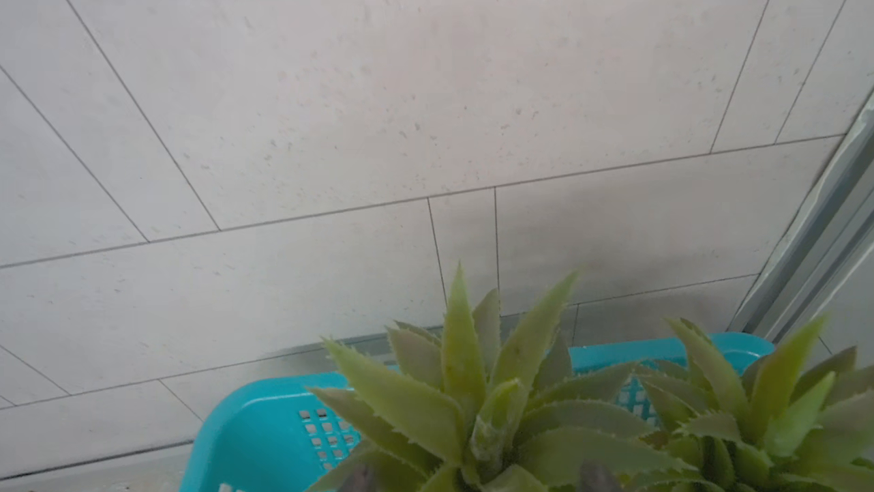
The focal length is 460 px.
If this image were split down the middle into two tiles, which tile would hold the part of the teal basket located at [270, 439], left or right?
left
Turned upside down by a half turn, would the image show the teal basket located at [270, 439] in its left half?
no
